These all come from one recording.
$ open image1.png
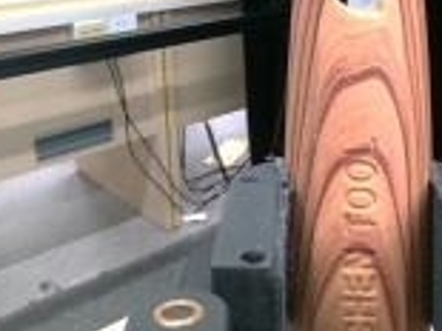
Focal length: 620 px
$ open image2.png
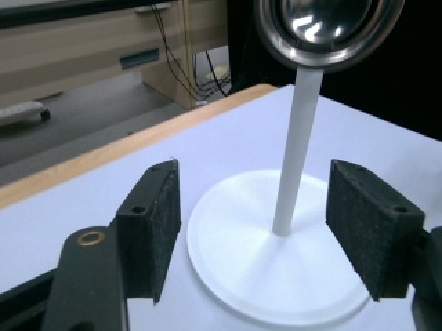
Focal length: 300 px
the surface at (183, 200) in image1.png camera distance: 1.93 metres
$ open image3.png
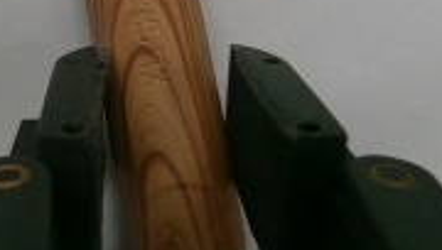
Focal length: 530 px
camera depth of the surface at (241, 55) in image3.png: 0.09 metres
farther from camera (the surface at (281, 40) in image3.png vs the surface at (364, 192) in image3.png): The surface at (281, 40) in image3.png
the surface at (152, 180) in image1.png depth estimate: 1.78 metres
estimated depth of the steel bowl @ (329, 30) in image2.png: 0.19 metres
